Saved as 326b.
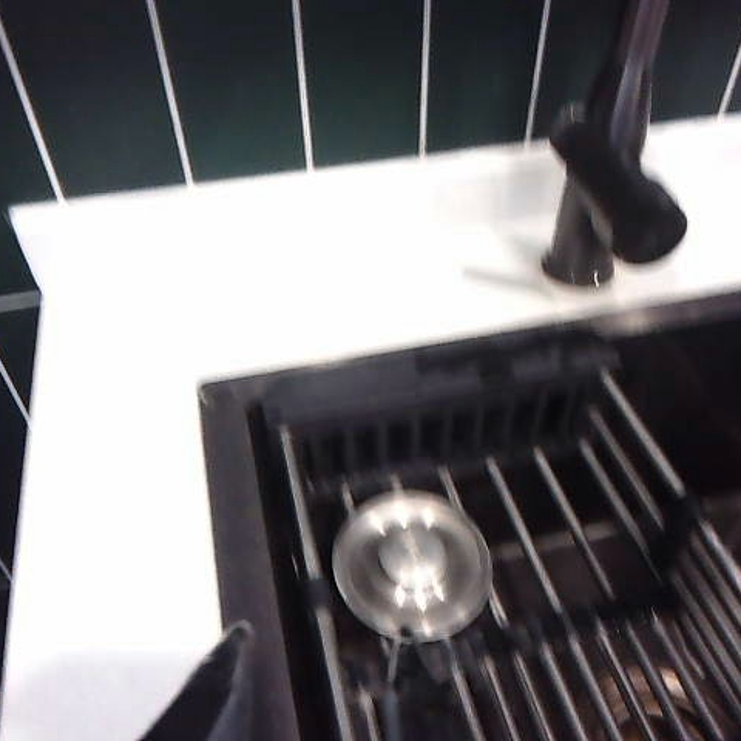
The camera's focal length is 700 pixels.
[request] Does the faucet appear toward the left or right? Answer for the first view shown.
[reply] Right.
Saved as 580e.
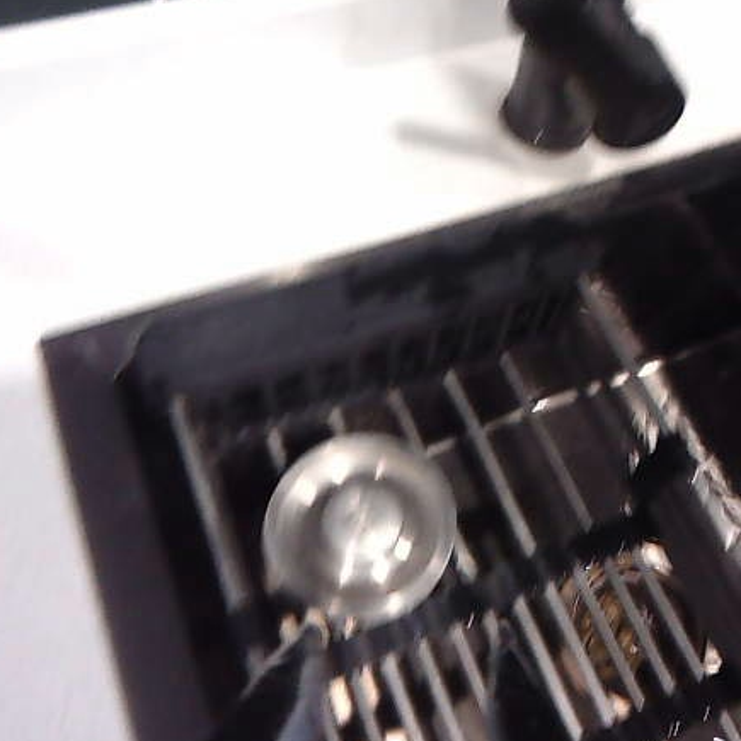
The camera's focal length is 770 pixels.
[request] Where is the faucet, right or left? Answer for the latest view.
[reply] Right.
